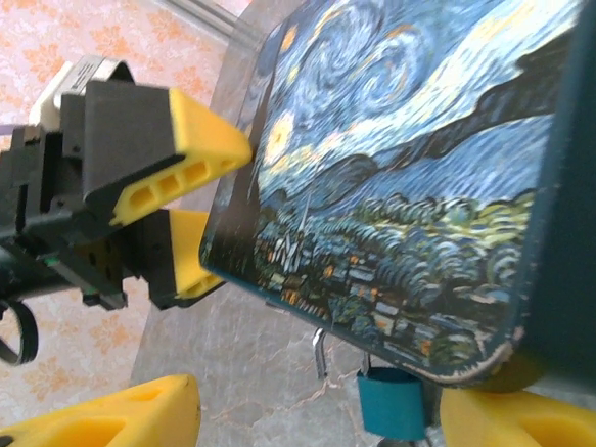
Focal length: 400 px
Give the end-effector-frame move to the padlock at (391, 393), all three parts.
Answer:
Right: 2.6 centimeters, down: 4.0 centimeters, forward: 3.7 centimeters
